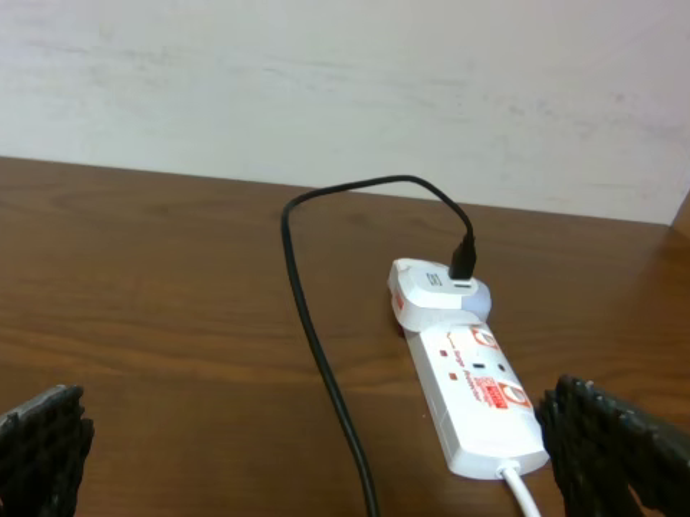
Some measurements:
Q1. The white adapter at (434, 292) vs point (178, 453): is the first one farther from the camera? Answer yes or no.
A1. Yes

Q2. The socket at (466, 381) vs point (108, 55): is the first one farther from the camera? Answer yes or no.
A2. No

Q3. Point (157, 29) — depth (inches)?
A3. 19.7 in

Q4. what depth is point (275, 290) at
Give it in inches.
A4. 16.0 in

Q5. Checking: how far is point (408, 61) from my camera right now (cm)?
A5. 54.7 cm

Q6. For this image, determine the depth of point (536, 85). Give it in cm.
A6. 57.6 cm

